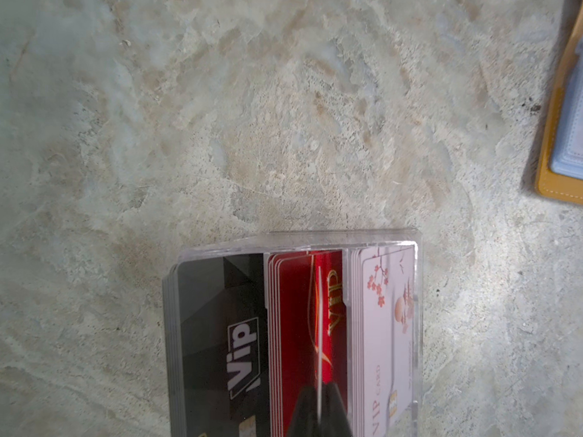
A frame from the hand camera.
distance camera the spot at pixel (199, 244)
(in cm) ~18.1 centimeters
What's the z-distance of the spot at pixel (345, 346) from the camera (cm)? ~12.4 centimeters
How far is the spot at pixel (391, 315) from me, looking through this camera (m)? ~0.140 meters
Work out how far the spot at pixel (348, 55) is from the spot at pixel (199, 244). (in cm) ~13.8 centimeters
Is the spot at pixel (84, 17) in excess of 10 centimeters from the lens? Yes
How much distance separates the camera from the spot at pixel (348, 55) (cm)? ~16.9 centimeters
